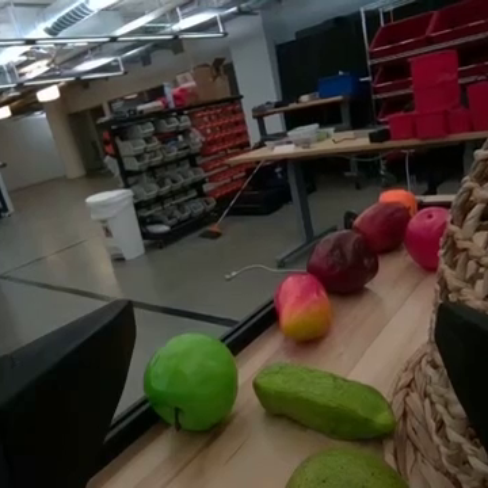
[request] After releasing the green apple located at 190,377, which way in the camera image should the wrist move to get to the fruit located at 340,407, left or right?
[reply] right
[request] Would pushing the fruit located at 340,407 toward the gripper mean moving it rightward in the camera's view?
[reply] no
